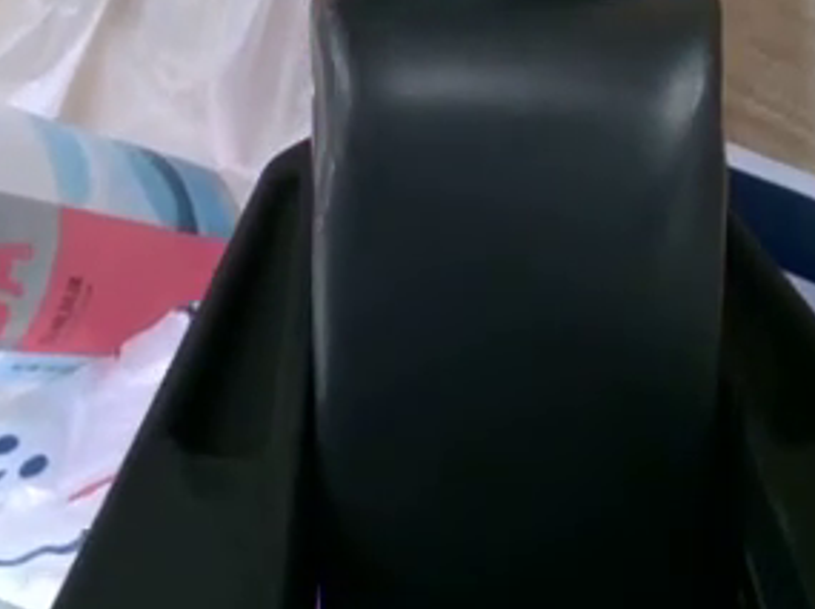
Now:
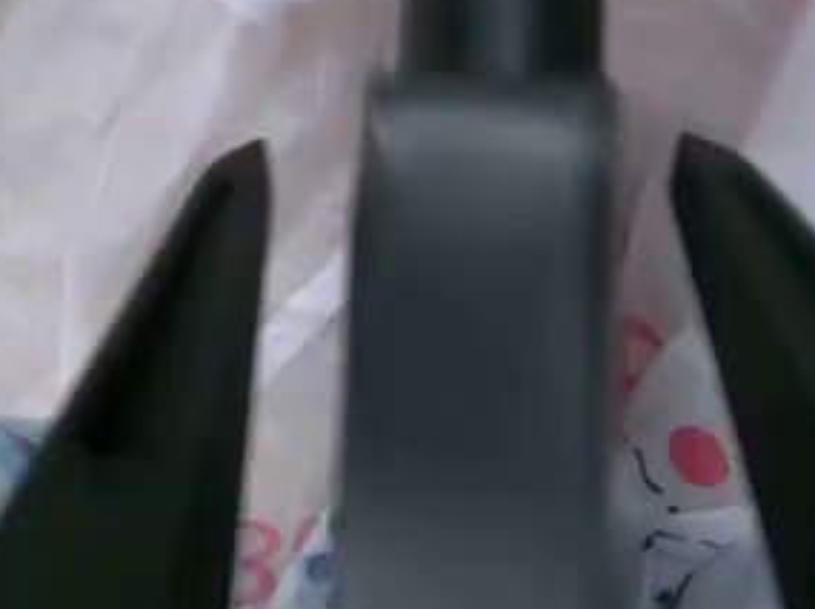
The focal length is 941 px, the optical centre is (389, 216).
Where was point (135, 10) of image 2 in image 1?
out of view
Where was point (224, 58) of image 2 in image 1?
out of view
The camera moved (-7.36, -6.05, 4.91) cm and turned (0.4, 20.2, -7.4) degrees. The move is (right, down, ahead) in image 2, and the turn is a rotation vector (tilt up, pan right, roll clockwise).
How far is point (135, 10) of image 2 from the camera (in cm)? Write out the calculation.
In image 1: out of view, so can't triangulate
Depth by eye ≈ 21.0 cm
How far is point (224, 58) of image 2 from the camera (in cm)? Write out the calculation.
In image 1: out of view, so can't triangulate
Depth by eye ≈ 20.0 cm
